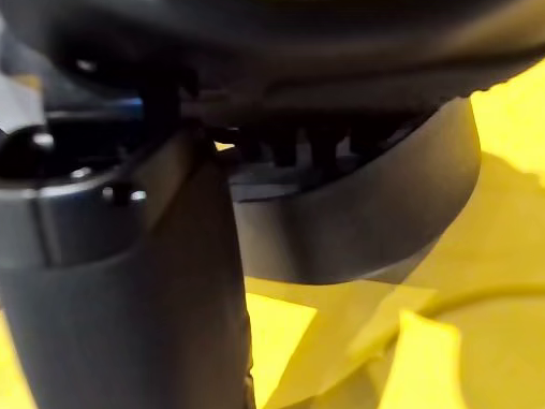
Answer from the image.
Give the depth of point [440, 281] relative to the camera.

12.3 centimeters

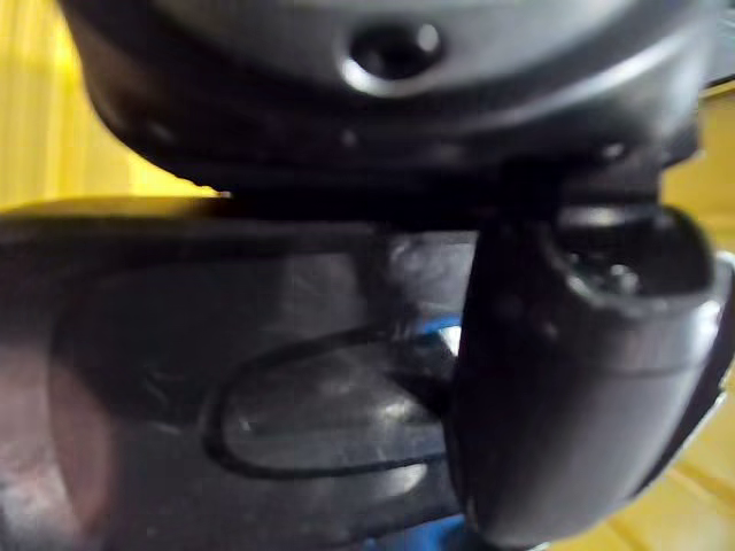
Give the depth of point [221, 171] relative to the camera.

5.5 centimeters

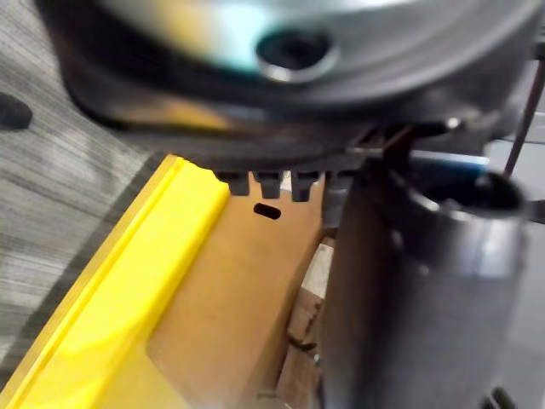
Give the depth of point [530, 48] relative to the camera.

4.1 centimeters

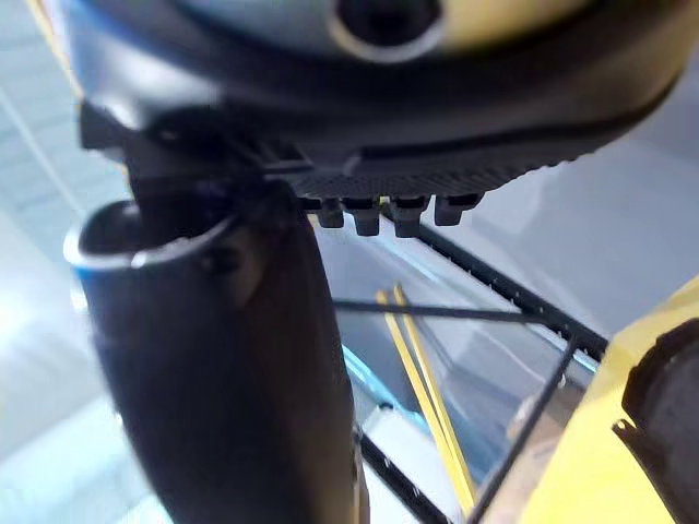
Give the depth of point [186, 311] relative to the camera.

4.8 centimeters

